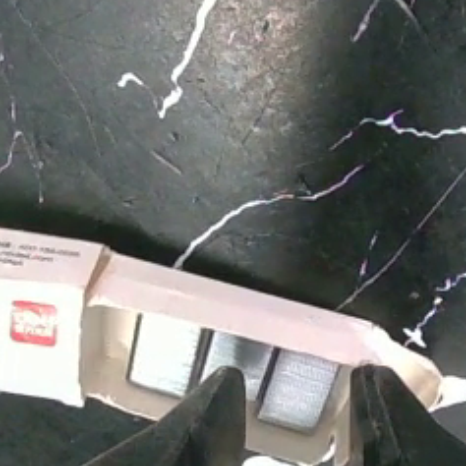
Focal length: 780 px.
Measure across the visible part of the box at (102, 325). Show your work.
Physical size ≈ 2.8 cm
Edges: (88, 398), (117, 255)
Size in the image = √((117 − 88)² + (398 − 255)²) = 146 px
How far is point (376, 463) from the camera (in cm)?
10.0
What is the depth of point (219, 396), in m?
0.125
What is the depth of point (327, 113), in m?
0.137
